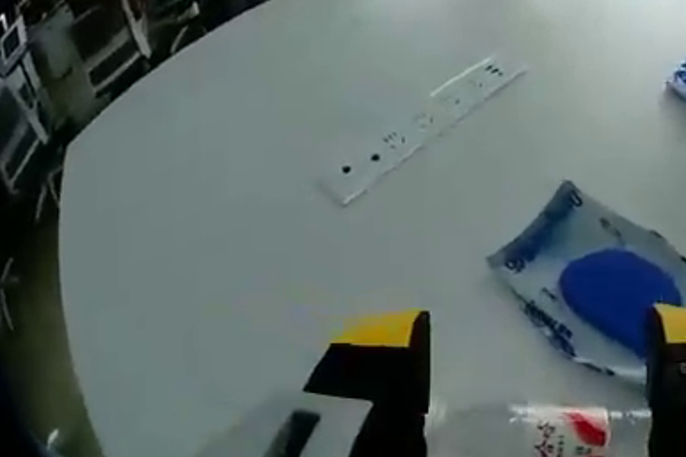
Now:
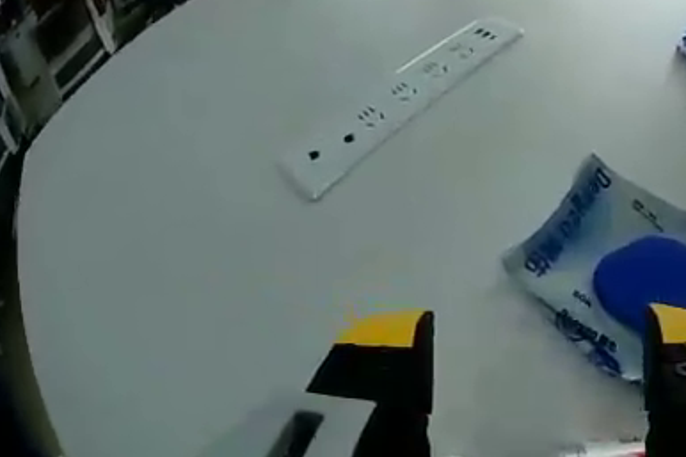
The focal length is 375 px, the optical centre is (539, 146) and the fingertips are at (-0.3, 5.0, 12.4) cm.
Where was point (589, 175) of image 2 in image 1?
[563, 196]
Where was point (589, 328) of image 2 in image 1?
[551, 317]
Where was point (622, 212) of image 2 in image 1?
[590, 227]
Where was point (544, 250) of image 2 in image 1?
[521, 253]
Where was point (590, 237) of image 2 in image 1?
[561, 245]
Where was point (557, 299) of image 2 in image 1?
[528, 293]
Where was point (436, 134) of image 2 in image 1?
[446, 157]
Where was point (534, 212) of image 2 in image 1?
[518, 223]
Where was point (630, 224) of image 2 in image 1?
[595, 238]
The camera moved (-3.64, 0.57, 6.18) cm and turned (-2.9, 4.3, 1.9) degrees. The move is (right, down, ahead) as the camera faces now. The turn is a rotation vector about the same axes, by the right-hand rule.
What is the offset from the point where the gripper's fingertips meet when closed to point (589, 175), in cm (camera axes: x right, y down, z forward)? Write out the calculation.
In image 1: (563, 196)
Lens distortion: small
With the camera's turn undone = (563, 196) rotated by (2.9, -4.3, -1.9) degrees = (536, 176)
Parallax in x = 536 − 589 = -53 px
Pixels from centre = 536 − 539 = -3 px
Depth = (focal length × move right − pixels from centre × move ahead) / parallax = (375 × (-3.64) − (-3) × 6.18) / (-53) = (-1365 − (-18.54)) / (-53) = -1346.46 / (-53) = 25.4 cm
Right of the camera = (x − centre x) × depth / focal length = (589 − 539) × 25.4 / 375 = 3.4 cm
Down from the camera = (y − centre y) × depth / focal length = (175 − 146) × 25.4 / 375 = 2.0 cm
Offset = (right, down, depth) − fingertips = (3.4, 2.0, 25.4) − (-0.3, 5.0, 12.4) = (3.7, -3.0, 13.0) cm
Would closing now pinch that exact spot? no
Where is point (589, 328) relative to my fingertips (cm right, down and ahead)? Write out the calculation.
In image 1: (551, 317)
Lens distortion: noticeable, but triangulation still works here
With the camera's turn undone = (551, 317) rotated by (2.9, -4.3, -1.9) degrees = (528, 295)
Parallax in x = 528 − 589 = -61 px
Pixels from centre = 528 − 539 = -11 px
Depth = (focal length × move right − pixels from centre × move ahead) / parallax = (375 × (-3.64) − (-11) × 6.18) / (-61) = (-1365 − (-67.98)) / (-61) = -1297.02 / (-61) = 21.3 cm
Right of the camera ≈ 3.1 cm
Down from the camera ≈ 11.3 cm
Offset = (right, down, depth) − fingertips = (3.1, 11.3, 21.3) − (-0.3, 5.0, 12.4) = (3.4, 6.3, 8.9) cm
Would closing now pinch that exact spot? no
